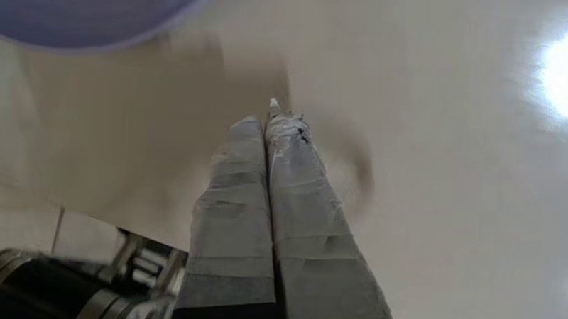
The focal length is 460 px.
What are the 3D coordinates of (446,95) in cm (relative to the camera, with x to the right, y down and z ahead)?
(6.3, -2.5, 18.7)

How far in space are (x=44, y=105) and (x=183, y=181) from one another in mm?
78

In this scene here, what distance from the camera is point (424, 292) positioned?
0.22 meters

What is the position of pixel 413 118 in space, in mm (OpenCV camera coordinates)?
(52, -17, 192)

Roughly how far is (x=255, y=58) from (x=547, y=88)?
0.11 m

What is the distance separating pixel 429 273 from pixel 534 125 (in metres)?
0.08

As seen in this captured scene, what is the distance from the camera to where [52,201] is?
0.23 metres

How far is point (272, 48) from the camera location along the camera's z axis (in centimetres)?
18.9

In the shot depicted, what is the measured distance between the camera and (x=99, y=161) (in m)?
0.22

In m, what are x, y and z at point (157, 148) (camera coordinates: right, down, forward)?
(-0.060, -0.005, 0.213)

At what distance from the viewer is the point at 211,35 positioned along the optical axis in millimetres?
190

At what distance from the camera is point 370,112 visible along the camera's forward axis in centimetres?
19.3

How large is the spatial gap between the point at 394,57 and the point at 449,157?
0.05m

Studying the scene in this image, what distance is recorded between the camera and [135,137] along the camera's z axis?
0.696 feet

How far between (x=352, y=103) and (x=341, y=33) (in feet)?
0.09

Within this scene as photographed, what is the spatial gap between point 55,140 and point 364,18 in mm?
156

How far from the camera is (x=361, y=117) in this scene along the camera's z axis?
19.4 cm

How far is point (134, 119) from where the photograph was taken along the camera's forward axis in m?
0.21

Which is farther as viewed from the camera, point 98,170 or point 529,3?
point 98,170
